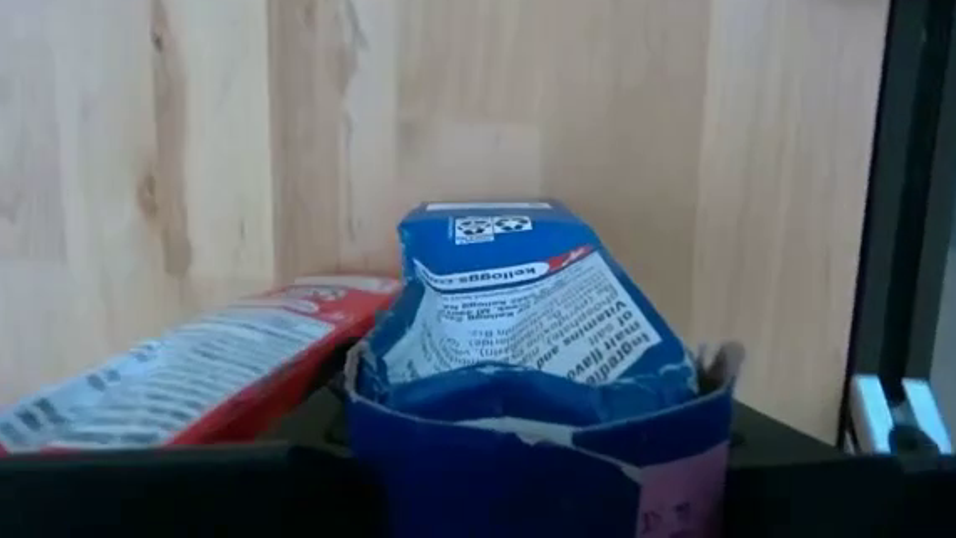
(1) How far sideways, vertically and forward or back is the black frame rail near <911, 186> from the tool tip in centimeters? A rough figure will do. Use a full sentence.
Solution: Relative to the jaws and in their own frame, the black frame rail near <911, 186> is 12 centimeters to the right, 2 centimeters up and 5 centimeters forward.
